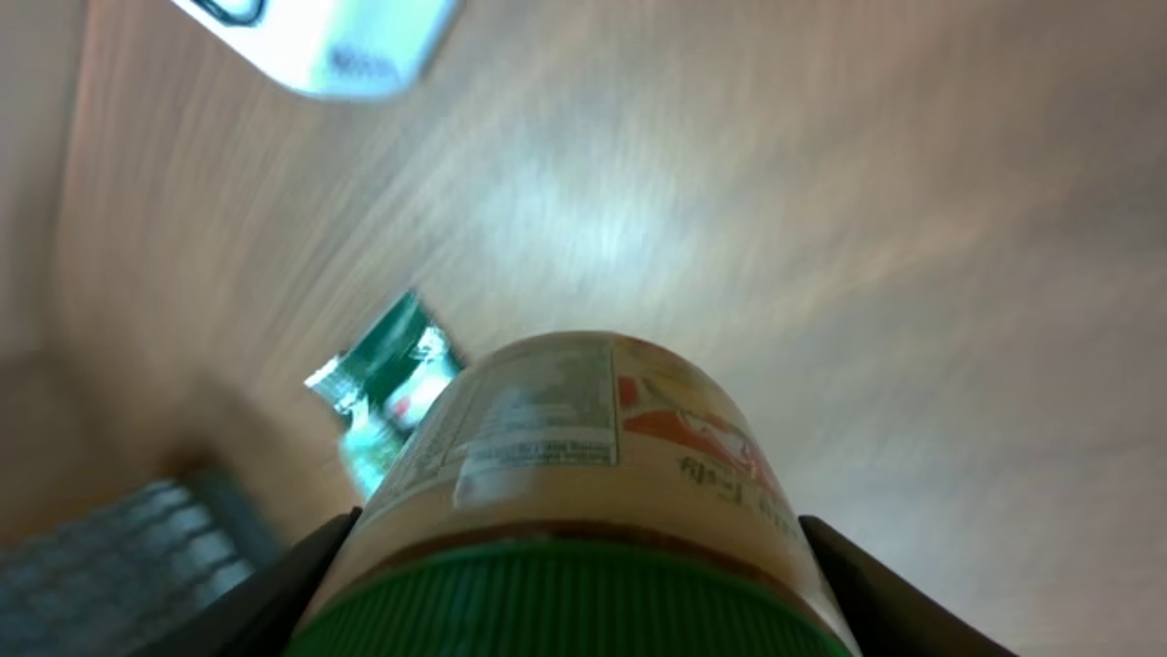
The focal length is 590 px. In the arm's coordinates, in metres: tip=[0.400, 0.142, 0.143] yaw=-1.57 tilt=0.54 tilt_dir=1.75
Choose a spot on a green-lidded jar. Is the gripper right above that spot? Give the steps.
Green-lidded jar: pixel (577, 528)
Spot straight below the gripper: (798, 245)
Gap right in the picture ≈ 0.010 m (measured parallel to the ground, though from here the point appears left of the landing spot)
Gap up in the picture ≈ 0.028 m (measured parallel to the ground, though from here the point appears below the landing spot)
Picture right, in the arm's axes = (cos(yaw), sin(yaw)) = (cos(-1.57), sin(-1.57)) = (0.001, -1.000)
Picture up, in the arm's axes = (-sin(yaw), cos(yaw)) = (1.000, 0.001)
Move = gap right · picture right + gap up · picture up = 0.010 · (0.001, -1.000) + 0.028 · (1.000, 0.001) = (0.028, -0.010) m
Target = tip + move = (0.400, 0.142) + (0.028, -0.010) = (0.428, 0.132) m
Distance to move = √(0.028² + (-0.010)²) = 0.030 m
Lined up (within 0.02 m)? 0.030 ≥ 0.02, so no
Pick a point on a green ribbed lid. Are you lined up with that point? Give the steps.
Green ribbed lid: pixel (516, 599)
Spot straight below the gripper: (798, 245)
Gap right in the picture ≈ 0.010 m (measured parallel to the ground, though from here the point appears left of the landing spot)
Gap up in the picture ≈ 0.026 m (measured parallel to the ground, though from here the point appears below the landing spot)
Picture right, in the arm's axes = (cos(yaw), sin(yaw)) = (cos(-1.57), sin(-1.57)) = (0.001, -1.000)
Picture up, in the arm's axes = (-sin(yaw), cos(yaw)) = (1.000, 0.001)
Move = gap right · picture right + gap up · picture up = 0.010 · (0.001, -1.000) + 0.026 · (1.000, 0.001) = (0.026, -0.010) m
Target = tip + move = (0.400, 0.142) + (0.026, -0.010) = (0.426, 0.132) m
Distance to move = √(0.026² + (-0.010)²) = 0.028 m
Lined up (within 0.02 m)? 0.028 ≥ 0.02, so no
